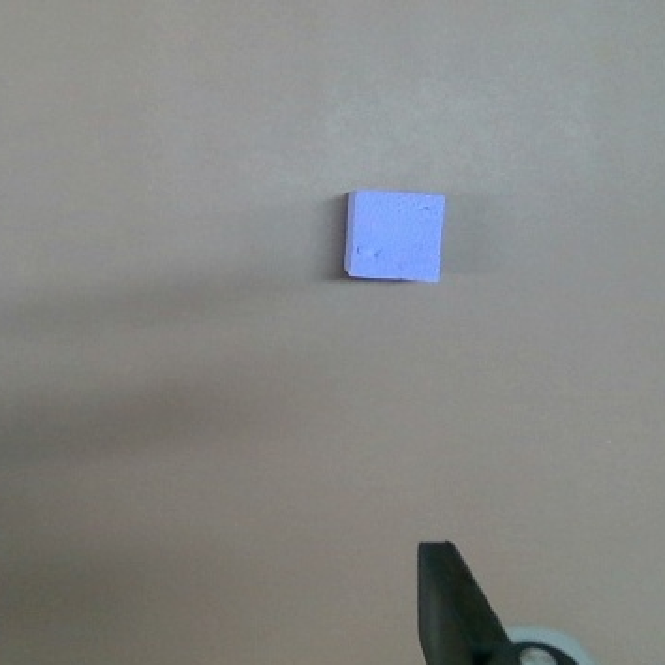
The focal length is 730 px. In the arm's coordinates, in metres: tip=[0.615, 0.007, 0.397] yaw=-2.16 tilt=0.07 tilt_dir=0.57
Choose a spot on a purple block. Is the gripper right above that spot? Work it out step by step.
Purple block: at (393, 228)
Going straight down, the gripper lands at: (268, 320)
Offset right in the image ≈ 0.087 m
Offset up in the image ≈ 0.070 m
Image right, in the arm's axes = (cos(yaw), sin(yaw)) = (cos(-2.16), sin(-2.16)) = (-0.556, -0.831)
Image up, in the arm's axes = (-sin(yaw), cos(yaw)) = (0.831, -0.556)
Move = offset right × image right + offset up × image up = 0.087 × (-0.556, -0.831) + 0.070 × (0.831, -0.556) = (0.010, -0.111) m
Target = tip + move = (0.615, 0.007) + (0.010, -0.111) = (0.625, -0.104) m
Length of the move = √(0.010² + (-0.111)²) = 0.111 m
Lined up (within 0.02 m)? 0.111 ≥ 0.02, so no
